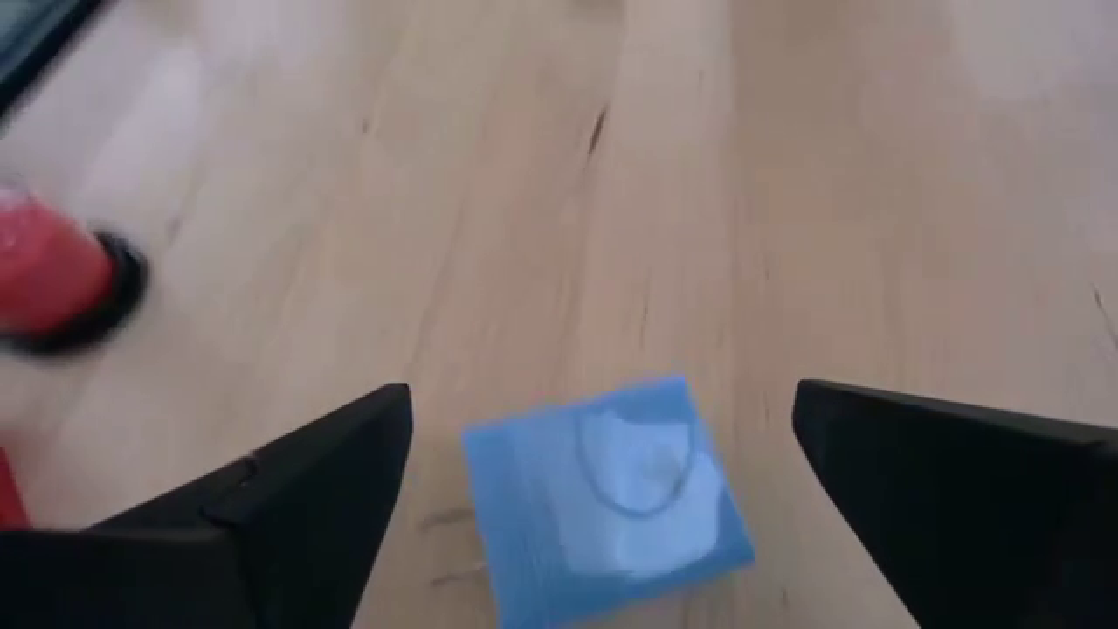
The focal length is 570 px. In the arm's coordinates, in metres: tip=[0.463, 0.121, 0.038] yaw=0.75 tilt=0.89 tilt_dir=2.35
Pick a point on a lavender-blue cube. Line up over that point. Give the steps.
Lavender-blue cube: at (608, 495)
Going straight down, the gripper lands at: (606, 445)
Gap right in the image: about 0.000 m
Gap up in the image: about -0.011 m
Image right, in the arm's axes = (cos(yaw), sin(yaw)) = (cos(0.75), sin(0.75)) = (0.732, 0.682)
Image up, in the arm's axes = (-sin(yaw), cos(yaw)) = (-0.682, 0.732)
Move = gap right * image right + gap up * image up = 0.000 * (0.732, 0.682) + (-0.011) * (-0.682, 0.732) = (0.008, -0.008) m
Goal = tip + move = (0.463, 0.121) + (0.008, -0.008) = (0.471, 0.113) m
Distance to move = sqrt(0.008^2 + (-0.008)^2) = 0.011 m
Lined up already (within 0.02 m)? 0.011 < 0.02, so yes
